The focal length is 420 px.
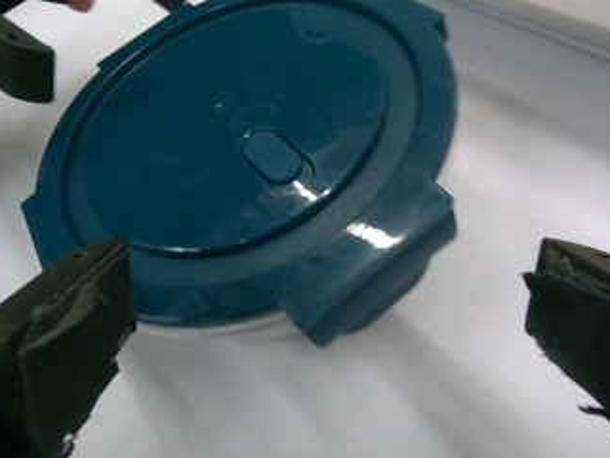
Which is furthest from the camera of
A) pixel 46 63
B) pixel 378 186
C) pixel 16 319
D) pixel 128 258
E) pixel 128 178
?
pixel 46 63

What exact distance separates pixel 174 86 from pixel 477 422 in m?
0.157

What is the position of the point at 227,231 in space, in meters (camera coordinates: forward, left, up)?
(0.113, 0.021, -0.001)

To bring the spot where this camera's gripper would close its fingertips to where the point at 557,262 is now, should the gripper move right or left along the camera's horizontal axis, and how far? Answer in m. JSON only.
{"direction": "right", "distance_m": 0.044}

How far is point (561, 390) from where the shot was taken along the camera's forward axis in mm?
139

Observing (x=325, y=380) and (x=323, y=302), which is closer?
(x=323, y=302)

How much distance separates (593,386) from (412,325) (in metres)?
0.086

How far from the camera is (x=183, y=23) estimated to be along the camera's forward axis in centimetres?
16.3

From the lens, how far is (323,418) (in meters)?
0.151

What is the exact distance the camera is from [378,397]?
0.150 meters

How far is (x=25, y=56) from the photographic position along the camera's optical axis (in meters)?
0.165

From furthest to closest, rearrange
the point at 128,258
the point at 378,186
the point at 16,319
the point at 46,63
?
the point at 46,63 > the point at 378,186 > the point at 128,258 > the point at 16,319

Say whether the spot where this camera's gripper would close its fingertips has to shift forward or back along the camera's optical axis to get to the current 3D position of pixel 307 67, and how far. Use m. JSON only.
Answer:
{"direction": "forward", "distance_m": 0.023}

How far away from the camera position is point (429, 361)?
152 millimetres

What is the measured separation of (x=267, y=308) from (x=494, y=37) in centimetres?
20.3

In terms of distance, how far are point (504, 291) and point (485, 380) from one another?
3.4 centimetres

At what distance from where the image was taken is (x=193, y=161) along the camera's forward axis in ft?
0.424

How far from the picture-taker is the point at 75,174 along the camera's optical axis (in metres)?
0.144

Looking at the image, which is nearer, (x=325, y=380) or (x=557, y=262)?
(x=557, y=262)

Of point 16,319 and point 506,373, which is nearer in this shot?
point 16,319

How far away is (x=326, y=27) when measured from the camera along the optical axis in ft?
0.468

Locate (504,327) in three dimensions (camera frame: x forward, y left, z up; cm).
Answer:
(15.2, -7.2, -3.6)

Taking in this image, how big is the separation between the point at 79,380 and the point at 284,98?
0.322 feet

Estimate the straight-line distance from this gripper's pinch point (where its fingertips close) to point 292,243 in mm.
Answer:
10

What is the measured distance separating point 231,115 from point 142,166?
0.034 m

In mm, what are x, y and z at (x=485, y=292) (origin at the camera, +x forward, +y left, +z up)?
(160, -69, -24)

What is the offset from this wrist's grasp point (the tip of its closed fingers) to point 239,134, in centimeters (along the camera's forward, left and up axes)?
(1.6, 2.6, 3.6)
